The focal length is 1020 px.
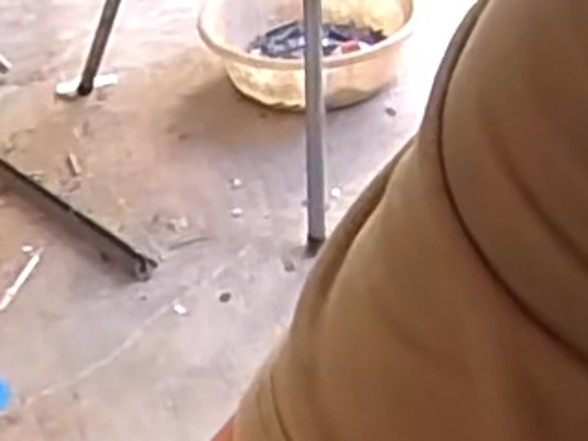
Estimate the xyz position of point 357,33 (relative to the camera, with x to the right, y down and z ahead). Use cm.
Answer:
(11.3, -33.8, 187.4)

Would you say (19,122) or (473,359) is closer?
(473,359)

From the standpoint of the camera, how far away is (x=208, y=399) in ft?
4.12

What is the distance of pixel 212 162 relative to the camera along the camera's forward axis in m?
1.63

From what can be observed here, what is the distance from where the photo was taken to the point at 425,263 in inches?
10.13

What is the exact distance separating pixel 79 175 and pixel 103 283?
11.70 inches

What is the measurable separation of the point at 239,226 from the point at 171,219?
0.10 meters

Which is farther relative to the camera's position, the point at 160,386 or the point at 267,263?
the point at 267,263

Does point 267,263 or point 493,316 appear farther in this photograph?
point 267,263

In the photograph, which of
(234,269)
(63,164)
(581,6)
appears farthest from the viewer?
(63,164)

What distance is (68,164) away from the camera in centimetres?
166.3

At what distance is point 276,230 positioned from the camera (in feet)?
4.87

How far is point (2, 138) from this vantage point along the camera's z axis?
67.48 inches

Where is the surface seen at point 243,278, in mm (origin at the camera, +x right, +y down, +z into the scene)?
(-71, 80, 1409)

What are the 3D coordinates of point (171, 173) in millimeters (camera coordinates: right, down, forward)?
(-195, -74, 1616)

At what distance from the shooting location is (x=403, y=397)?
0.830ft

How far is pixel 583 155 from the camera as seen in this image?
0.23 meters

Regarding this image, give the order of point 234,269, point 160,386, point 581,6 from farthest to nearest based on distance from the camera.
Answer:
point 234,269, point 160,386, point 581,6

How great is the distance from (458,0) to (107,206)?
67.1 centimetres

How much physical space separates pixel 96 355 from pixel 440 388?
1093 mm

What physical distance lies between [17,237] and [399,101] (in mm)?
680

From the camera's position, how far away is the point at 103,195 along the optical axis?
1571 mm

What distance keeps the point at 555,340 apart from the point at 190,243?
1.23 metres
